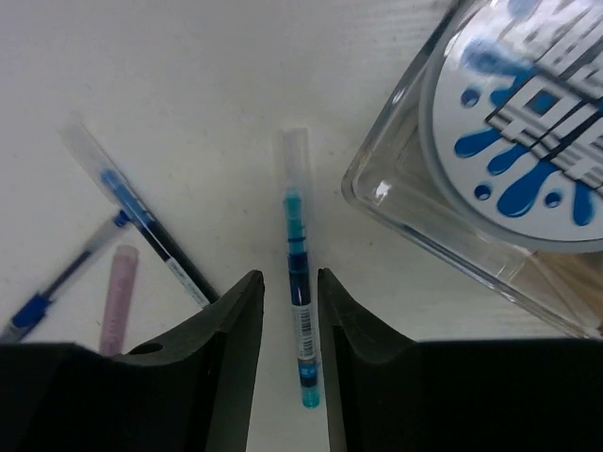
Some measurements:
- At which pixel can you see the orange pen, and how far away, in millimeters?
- not in this picture
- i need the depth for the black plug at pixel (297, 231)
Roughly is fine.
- can't see any black plug
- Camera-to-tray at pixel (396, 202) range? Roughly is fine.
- roughly 166 millimeters
